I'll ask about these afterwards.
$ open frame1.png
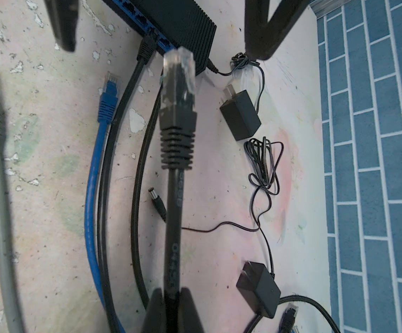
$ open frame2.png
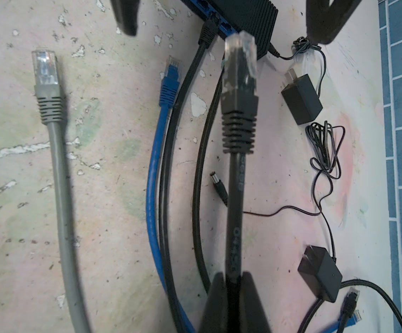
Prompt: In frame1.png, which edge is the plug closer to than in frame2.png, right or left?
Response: left

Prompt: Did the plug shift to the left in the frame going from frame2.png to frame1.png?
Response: yes

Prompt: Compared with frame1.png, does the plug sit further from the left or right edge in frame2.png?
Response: left

